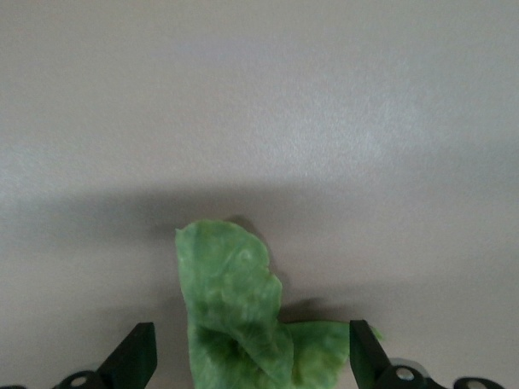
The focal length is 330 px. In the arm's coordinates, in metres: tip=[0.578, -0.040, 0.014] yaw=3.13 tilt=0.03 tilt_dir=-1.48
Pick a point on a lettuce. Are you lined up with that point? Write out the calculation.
Lettuce: pixel (240, 332)
Going straight down, the gripper lands at: (253, 322)
Offset right in the picture ~ -0.007 m
Offset up in the picture ~ -0.004 m
Picture right, in the arm's axes = (cos(yaw), sin(yaw)) = (cos(3.13), sin(3.13)) = (-1.000, 0.012)
Picture up, in the arm's axes = (-sin(yaw), cos(yaw)) = (-0.012, -1.000)
Move = offset right * picture right + offset up * picture up = -0.007 * (-1.000, 0.012) + (-0.004) * (-0.012, -1.000) = (0.007, 0.004) m
New position = tip + move = (0.578, -0.040) + (0.007, 0.004) = (0.585, -0.036) m
Length of the move = sqrt(0.007**2 + 0.004**2) = 0.008 m
Lined up (within 0.02 m)? 0.008 < 0.02, so yes
